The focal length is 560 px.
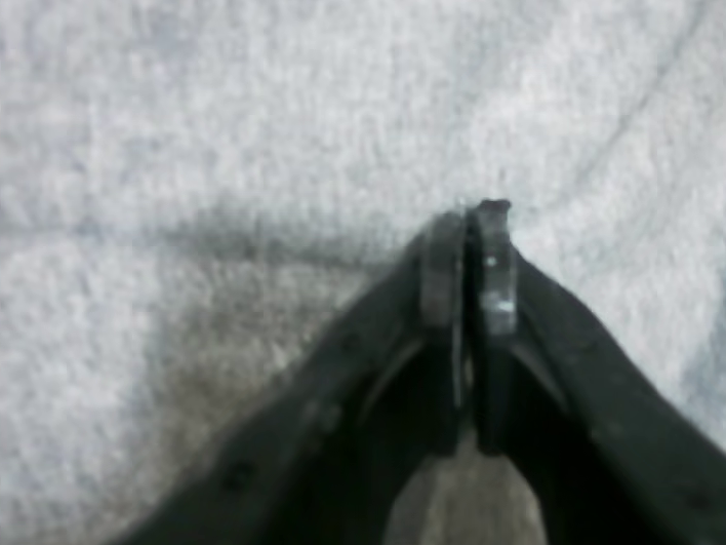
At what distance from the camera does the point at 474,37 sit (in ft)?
0.374

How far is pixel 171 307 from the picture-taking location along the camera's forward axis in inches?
4.44

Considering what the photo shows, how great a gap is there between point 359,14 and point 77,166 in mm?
57

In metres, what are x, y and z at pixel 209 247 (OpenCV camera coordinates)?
(-0.028, -0.004, 0.112)

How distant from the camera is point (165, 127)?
10.8cm

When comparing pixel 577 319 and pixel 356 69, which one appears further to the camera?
pixel 356 69

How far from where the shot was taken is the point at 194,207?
11.1 cm

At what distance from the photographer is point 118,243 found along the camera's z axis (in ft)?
0.361

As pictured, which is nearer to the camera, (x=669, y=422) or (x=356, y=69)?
(x=669, y=422)

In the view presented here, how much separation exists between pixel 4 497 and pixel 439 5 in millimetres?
122

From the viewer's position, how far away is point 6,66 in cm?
10.4

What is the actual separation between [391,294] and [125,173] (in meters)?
0.052

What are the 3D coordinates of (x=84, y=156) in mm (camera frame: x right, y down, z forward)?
(-46, -20, 107)

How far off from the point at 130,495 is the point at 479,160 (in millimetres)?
95

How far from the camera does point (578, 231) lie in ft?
0.396

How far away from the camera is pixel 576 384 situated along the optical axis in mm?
68

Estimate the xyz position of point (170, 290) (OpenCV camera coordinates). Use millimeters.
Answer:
(-35, 4, 112)

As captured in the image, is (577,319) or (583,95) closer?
(577,319)

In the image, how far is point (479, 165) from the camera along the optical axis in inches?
4.61

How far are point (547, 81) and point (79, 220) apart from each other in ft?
0.310

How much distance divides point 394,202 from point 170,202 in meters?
0.041
